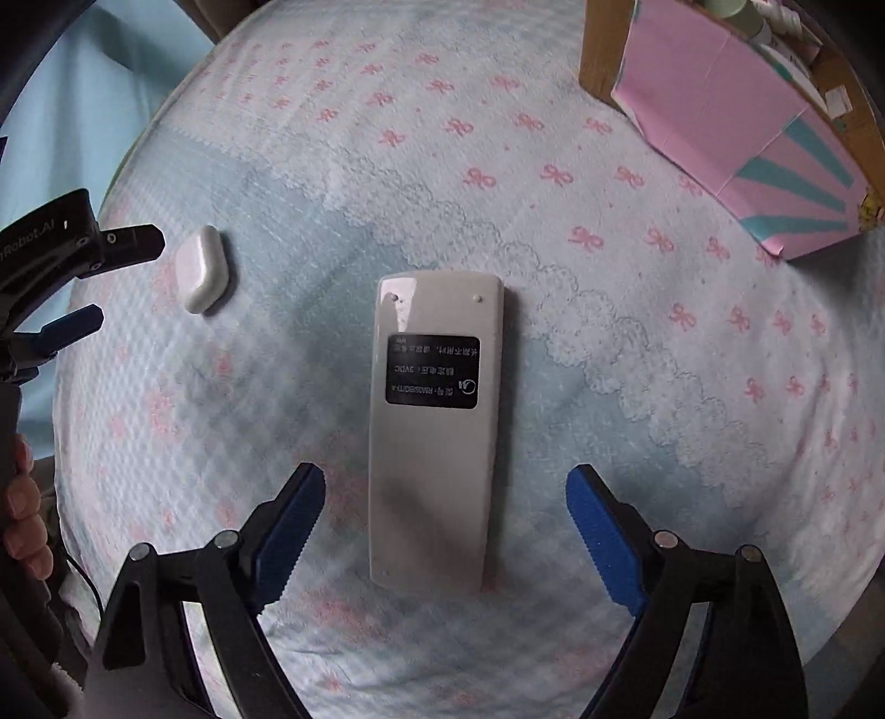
- the white remote at (437, 321) grip opening (millimetres): 53
